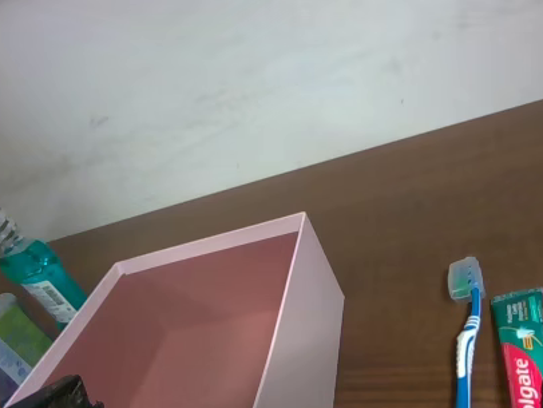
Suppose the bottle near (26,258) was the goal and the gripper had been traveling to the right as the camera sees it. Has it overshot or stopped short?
Overshot.
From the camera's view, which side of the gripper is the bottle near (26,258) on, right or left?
Left.
